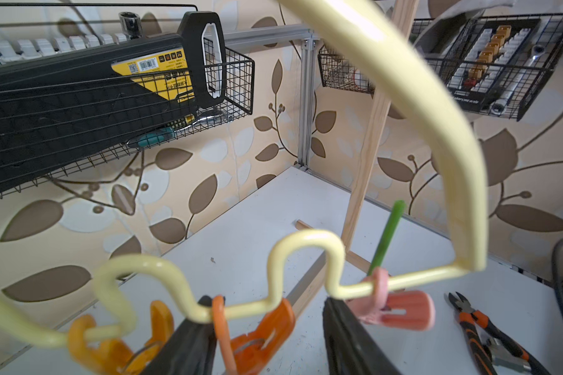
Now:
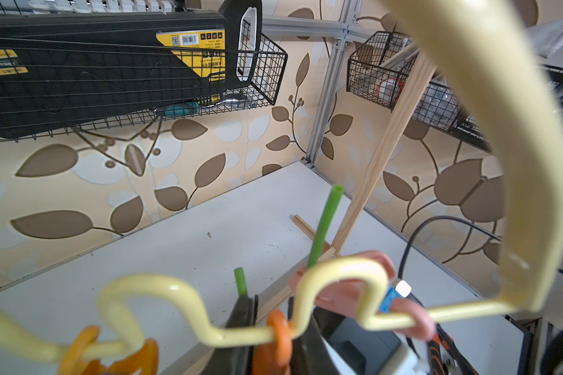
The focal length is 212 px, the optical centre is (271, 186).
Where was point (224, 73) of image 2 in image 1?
[192, 91]
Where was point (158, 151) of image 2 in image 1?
[145, 186]
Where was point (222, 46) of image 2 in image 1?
[184, 65]
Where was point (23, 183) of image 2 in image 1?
[9, 247]
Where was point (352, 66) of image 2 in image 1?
[323, 61]
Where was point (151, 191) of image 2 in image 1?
[146, 228]
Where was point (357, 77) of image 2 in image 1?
[330, 71]
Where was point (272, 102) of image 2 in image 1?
[249, 112]
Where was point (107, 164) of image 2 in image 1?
[95, 209]
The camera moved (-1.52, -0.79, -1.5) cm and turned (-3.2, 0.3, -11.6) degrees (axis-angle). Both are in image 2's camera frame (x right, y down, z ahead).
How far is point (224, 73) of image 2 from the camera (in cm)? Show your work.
Match in image 1: (192, 91)
Lens distortion: small, but non-square pixels can throw off triangulation
Estimated depth ≈ 29.4 cm
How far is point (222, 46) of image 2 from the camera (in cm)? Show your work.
Match in image 1: (184, 65)
Lens distortion: small, but non-square pixels can throw off triangulation
Estimated depth ≈ 26.7 cm
